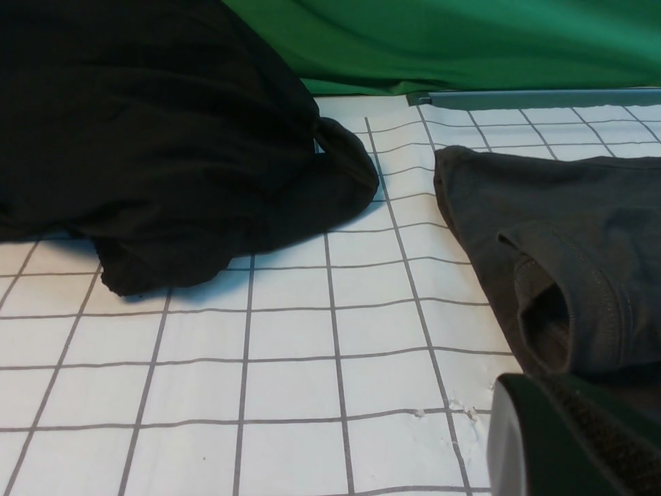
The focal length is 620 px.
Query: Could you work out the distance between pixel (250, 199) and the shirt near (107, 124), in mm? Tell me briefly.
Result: Straight line: 91 mm.
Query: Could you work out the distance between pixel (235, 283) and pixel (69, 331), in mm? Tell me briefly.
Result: Straight line: 96 mm.
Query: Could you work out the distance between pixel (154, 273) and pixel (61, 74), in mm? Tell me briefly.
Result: Straight line: 131 mm.
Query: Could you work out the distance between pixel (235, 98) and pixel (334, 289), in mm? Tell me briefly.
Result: Straight line: 133 mm.
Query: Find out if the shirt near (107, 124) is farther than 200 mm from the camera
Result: yes
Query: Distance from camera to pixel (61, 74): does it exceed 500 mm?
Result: no
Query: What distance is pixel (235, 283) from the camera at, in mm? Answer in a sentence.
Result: The camera is 373 mm from pixel (235, 283).
